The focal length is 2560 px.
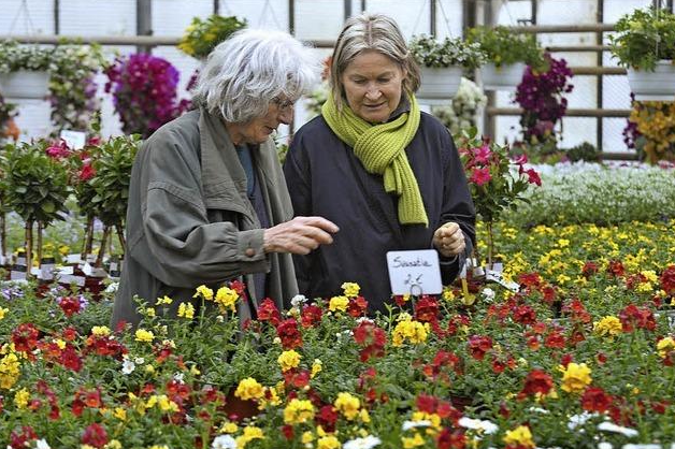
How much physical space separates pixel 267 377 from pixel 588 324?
1.07 meters

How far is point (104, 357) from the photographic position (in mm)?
5509

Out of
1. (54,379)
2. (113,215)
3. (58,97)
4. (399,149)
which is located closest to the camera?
(54,379)

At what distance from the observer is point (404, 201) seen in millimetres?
6580

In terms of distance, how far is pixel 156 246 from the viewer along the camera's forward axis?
5773 mm

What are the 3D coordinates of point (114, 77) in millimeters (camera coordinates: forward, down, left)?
(19024, -1092, 1660)

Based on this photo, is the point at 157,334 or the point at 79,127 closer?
the point at 157,334

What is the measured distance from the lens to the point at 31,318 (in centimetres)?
682

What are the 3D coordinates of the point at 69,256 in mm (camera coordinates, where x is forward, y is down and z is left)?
(10983, 136, 1152)

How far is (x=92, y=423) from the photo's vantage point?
463cm

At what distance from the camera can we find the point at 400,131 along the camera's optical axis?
6666mm

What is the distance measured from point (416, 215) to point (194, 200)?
907mm

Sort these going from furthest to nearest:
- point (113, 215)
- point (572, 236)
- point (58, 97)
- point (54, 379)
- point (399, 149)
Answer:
point (58, 97), point (572, 236), point (113, 215), point (399, 149), point (54, 379)

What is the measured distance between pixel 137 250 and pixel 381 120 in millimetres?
994

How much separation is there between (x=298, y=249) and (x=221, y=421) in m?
0.85

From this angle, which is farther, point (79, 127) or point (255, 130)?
point (79, 127)

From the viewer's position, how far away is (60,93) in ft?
66.7

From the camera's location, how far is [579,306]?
559 cm

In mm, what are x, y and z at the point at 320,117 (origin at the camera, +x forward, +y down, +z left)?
(6877, -288, 45)

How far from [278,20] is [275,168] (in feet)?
54.6

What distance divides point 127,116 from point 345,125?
12.8 m

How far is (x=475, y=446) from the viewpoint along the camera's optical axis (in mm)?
4234

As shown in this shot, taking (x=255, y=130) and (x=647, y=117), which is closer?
(x=255, y=130)
